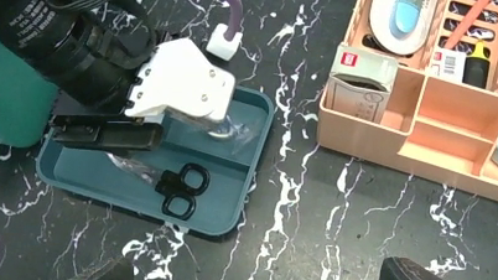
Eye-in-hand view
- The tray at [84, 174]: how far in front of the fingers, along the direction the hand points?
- Roughly 11.0 inches
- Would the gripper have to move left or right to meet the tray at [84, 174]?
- Left
